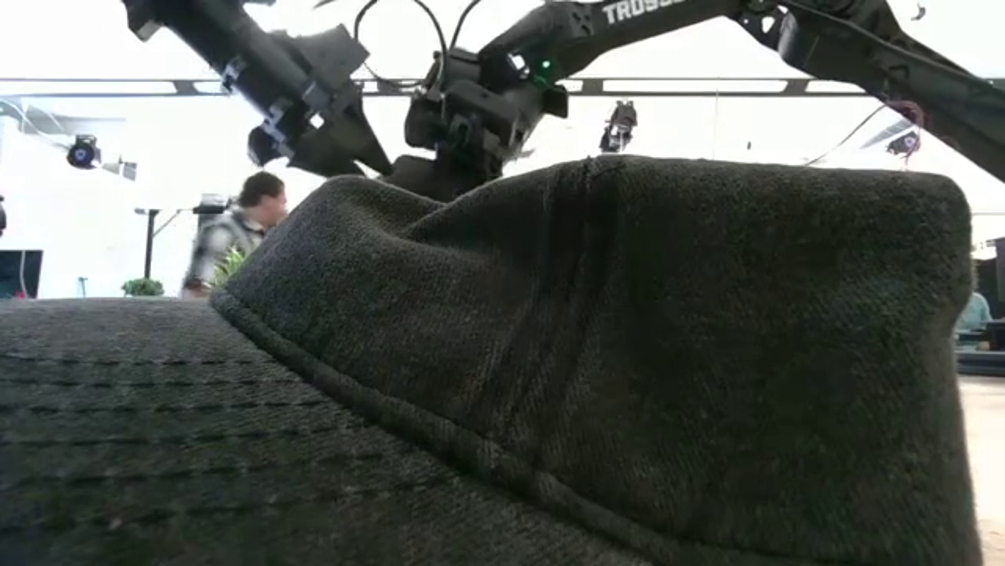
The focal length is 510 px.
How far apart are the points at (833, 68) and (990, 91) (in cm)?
11.1
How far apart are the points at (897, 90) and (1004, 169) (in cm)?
10.0
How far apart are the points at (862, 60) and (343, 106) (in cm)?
42.9
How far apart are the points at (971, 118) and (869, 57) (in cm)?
8.8
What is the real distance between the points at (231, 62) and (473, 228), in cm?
26.8
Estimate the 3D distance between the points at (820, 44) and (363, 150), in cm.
40.2
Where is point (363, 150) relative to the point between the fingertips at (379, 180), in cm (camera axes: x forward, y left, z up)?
-4.4, 0.3, 1.7
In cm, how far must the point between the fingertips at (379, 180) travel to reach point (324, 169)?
5.1
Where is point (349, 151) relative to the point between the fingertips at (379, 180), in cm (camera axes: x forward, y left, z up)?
-4.9, 1.3, 1.4
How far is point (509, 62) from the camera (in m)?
0.547
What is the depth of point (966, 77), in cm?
40.1
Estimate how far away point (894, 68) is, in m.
0.418
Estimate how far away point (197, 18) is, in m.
0.385
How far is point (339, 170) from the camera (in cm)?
48.7
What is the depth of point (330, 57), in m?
0.369
